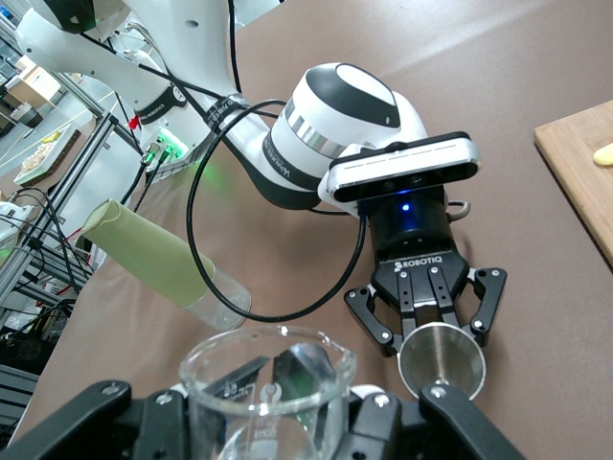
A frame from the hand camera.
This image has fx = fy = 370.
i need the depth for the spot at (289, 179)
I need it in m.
About 0.391 m

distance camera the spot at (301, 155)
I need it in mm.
About 366 mm

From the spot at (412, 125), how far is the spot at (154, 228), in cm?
About 29.7 cm

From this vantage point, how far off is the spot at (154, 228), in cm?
About 41.5 cm

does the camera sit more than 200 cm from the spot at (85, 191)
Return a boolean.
False

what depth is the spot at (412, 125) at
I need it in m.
About 0.360 m

